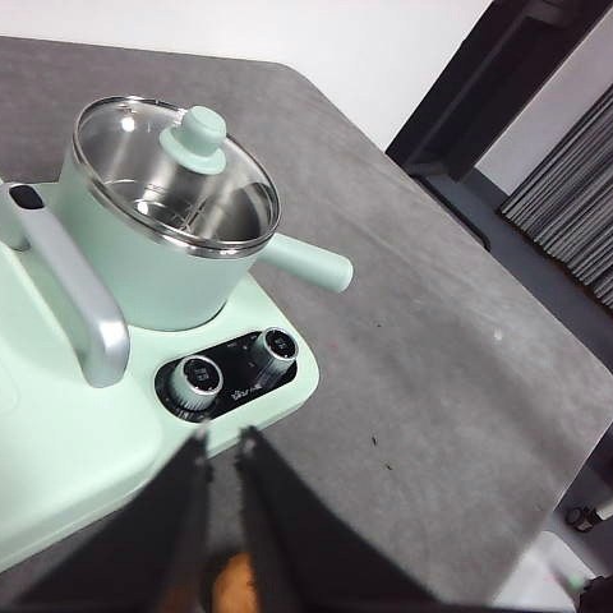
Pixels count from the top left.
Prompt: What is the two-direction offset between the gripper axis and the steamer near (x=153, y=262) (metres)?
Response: left by 0.05, down by 0.03

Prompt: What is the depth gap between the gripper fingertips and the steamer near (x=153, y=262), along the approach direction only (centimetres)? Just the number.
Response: 25

